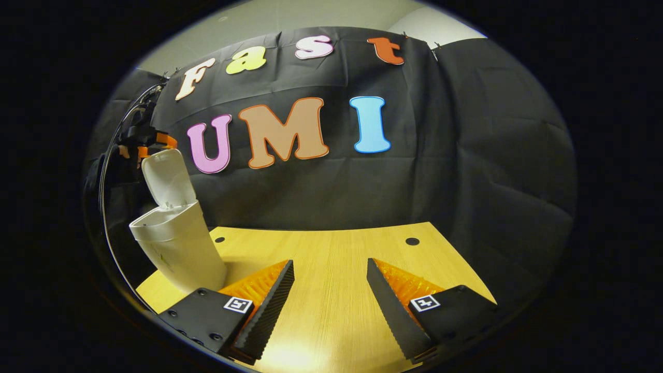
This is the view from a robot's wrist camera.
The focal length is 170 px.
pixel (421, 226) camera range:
27.4 in
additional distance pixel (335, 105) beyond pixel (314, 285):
6.9 in
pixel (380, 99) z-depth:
22.9 in
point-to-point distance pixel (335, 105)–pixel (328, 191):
16.7 in
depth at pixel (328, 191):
28.7 in
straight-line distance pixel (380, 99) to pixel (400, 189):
18.3 in
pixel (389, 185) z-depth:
27.8 in
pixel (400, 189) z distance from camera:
27.8 in
